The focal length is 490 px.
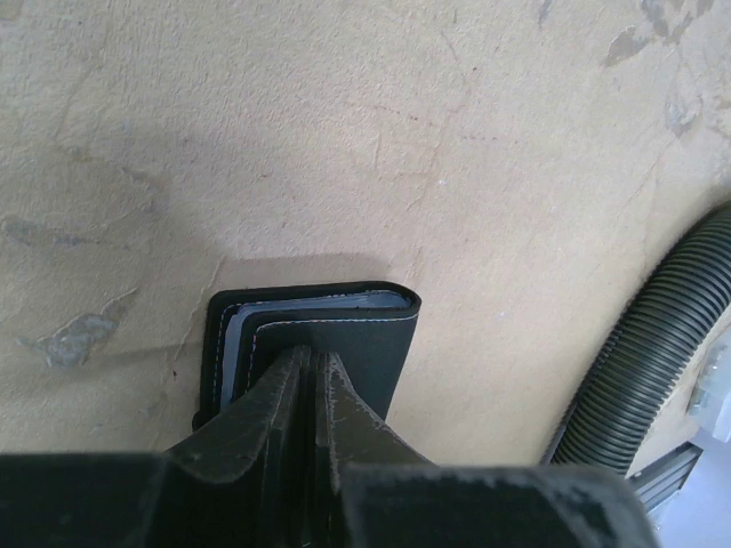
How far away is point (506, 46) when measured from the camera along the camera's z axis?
0.18 metres

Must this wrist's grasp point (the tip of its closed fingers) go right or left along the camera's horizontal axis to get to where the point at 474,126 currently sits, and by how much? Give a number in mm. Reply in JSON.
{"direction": "right", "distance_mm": 57}

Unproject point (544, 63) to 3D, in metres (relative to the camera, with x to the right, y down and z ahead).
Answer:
(0.070, -0.083, 0.199)

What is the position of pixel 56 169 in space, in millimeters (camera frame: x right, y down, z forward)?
(-72, -24, 109)

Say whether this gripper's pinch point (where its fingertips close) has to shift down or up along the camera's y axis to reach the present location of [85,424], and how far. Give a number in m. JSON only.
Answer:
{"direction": "down", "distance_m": 0.019}

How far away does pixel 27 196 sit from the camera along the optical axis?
10.8cm

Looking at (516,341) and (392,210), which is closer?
(392,210)

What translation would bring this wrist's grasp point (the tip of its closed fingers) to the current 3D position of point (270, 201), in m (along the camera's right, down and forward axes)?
(-0.012, -0.047, 0.000)

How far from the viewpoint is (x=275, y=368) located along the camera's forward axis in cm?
11.8

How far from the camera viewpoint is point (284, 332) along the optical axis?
0.15 meters

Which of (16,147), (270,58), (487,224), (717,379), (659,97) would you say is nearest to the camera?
(16,147)

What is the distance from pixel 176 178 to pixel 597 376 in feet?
1.07

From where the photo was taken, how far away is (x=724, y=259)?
0.34 meters

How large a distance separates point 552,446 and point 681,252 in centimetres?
16.7

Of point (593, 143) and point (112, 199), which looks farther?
point (593, 143)

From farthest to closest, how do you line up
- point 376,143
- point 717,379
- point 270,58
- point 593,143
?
point 717,379
point 593,143
point 376,143
point 270,58

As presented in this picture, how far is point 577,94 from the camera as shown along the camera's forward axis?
0.22 metres

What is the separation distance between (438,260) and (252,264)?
86mm

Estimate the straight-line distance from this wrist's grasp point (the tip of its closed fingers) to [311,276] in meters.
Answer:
0.03

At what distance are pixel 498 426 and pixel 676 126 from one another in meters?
0.20

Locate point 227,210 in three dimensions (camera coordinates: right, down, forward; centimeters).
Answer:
(-4.0, -1.8, 14.0)

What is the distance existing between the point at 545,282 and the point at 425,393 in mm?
90

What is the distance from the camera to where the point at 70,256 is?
0.388 feet

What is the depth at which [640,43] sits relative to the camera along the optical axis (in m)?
0.23

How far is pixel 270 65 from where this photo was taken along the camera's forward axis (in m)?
0.13

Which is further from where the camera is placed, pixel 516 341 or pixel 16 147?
pixel 516 341

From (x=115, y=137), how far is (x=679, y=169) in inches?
12.87
